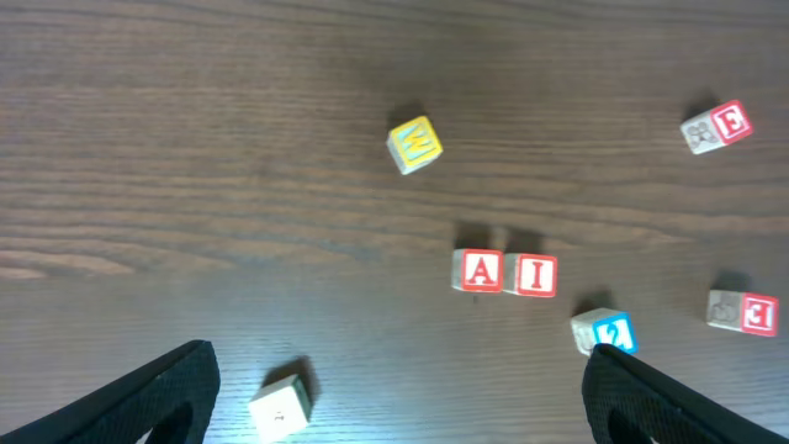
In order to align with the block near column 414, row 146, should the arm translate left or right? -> Right
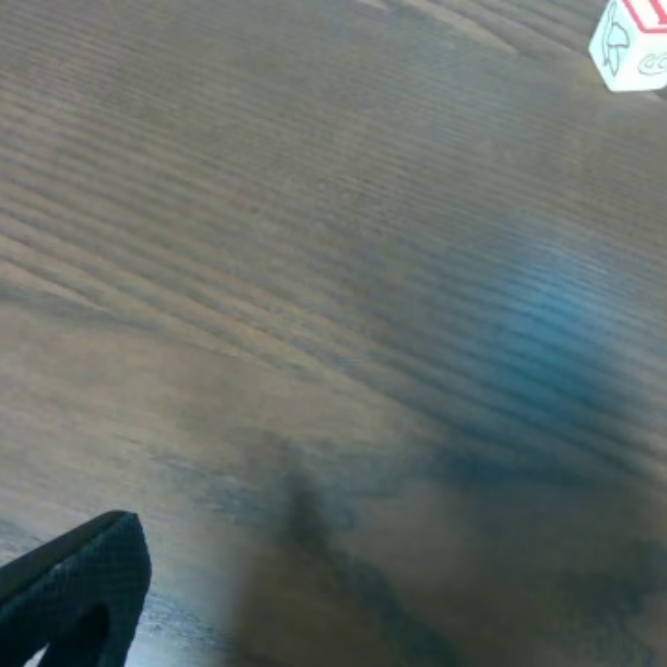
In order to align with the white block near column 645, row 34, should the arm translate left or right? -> Right
